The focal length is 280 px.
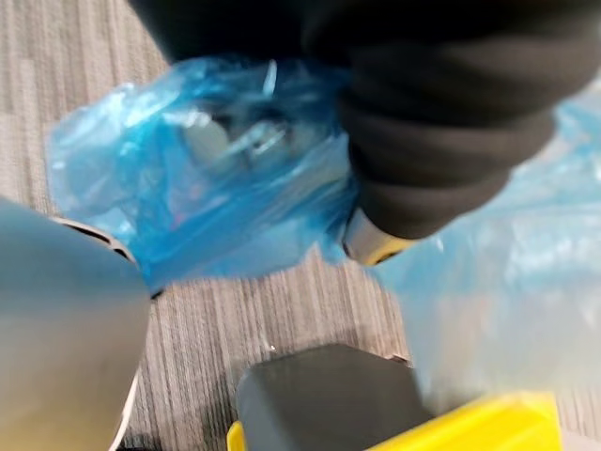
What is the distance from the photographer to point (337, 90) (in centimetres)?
6.8

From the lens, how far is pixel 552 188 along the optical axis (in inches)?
5.51

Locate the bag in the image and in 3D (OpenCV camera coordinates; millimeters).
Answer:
(216,168), at (-28, -20, 87)

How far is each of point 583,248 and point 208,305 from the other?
0.534 meters

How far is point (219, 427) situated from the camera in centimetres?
52.3

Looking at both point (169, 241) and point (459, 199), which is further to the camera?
point (169, 241)

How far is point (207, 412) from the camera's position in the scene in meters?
0.518

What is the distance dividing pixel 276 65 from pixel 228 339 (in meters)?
0.558

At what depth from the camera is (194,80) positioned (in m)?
0.076

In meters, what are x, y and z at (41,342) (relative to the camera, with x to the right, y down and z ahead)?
(-0.049, 0.020, 0.052)

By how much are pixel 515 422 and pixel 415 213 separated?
1.011 ft

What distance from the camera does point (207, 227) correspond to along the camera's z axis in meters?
0.099

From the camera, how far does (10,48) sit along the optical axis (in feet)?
1.520

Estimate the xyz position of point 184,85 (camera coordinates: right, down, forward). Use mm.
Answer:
(-34, -40, 78)

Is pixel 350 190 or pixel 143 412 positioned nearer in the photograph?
pixel 350 190

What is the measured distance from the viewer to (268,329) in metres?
0.583

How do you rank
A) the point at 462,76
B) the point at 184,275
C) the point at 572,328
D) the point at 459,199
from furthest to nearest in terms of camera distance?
1. the point at 572,328
2. the point at 184,275
3. the point at 459,199
4. the point at 462,76

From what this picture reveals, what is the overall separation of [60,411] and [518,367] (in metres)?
0.221
